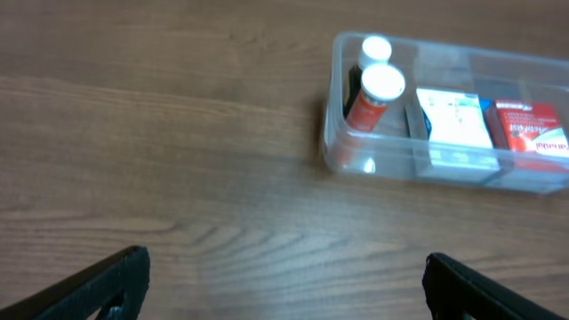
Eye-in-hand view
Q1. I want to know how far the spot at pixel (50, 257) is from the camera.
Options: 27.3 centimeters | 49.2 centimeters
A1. 27.3 centimeters

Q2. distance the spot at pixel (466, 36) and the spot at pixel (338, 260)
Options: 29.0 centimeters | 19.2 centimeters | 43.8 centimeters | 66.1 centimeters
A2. 43.8 centimeters

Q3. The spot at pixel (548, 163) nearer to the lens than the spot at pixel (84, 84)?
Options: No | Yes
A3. Yes

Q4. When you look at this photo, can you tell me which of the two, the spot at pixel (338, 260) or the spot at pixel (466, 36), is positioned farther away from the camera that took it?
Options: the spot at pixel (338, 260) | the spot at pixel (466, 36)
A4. the spot at pixel (466, 36)

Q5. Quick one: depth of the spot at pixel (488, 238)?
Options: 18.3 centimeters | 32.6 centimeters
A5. 32.6 centimeters

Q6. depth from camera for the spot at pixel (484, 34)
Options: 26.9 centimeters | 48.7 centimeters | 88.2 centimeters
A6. 48.7 centimeters

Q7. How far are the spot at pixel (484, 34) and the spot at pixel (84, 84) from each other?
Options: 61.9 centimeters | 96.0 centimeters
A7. 61.9 centimeters

